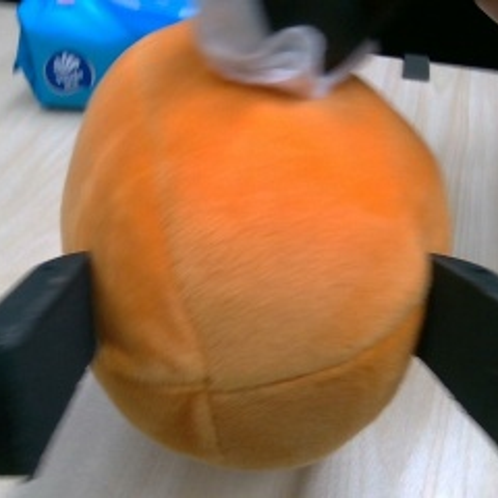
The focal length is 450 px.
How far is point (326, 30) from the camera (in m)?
0.089
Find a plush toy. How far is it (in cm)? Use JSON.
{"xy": [256, 206], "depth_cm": 7.3}
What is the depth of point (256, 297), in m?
0.070
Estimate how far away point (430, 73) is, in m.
0.373
